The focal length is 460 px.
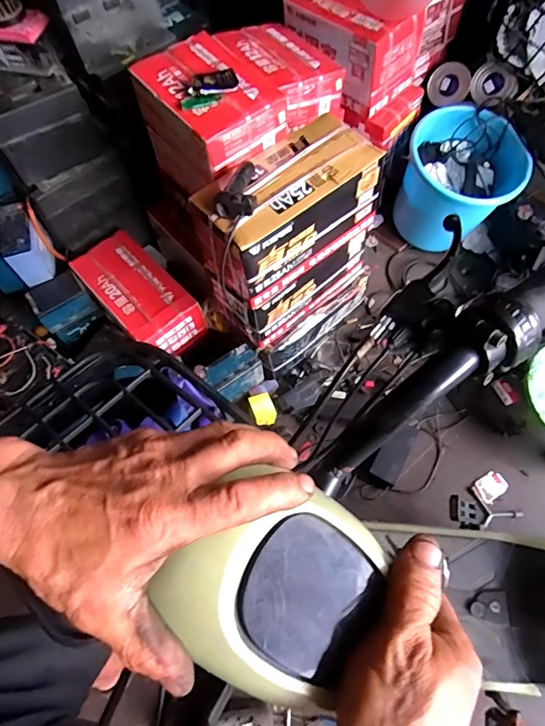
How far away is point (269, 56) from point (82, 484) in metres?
1.188

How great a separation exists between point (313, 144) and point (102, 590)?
969 mm

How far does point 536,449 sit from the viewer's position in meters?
1.220

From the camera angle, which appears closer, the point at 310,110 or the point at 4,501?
the point at 4,501

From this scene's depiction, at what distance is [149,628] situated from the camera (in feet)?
0.704

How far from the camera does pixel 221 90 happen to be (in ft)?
3.020

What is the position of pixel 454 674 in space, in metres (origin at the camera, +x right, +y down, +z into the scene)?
(0.084, 0.144, 0.213)

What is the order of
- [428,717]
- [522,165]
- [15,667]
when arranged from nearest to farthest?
[428,717]
[15,667]
[522,165]

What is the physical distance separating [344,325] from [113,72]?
0.896 meters

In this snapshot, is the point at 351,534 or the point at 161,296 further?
the point at 161,296

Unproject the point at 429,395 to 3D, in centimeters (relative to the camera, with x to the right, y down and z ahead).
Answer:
(9.4, 1.9, 27.7)

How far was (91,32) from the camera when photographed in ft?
3.457

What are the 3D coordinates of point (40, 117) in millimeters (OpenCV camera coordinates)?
(-562, -595, 1116)

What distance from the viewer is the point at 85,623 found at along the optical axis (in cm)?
21.0

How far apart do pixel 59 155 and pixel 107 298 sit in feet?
1.267

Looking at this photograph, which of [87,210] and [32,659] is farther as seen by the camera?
[87,210]

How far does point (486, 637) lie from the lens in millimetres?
801

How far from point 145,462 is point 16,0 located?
1270mm

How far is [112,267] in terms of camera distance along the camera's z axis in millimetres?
1354

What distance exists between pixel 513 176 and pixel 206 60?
0.860m

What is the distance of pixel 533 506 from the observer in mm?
1161

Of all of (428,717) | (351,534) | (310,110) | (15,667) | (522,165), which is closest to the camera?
(428,717)

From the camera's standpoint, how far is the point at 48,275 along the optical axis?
4.384 ft
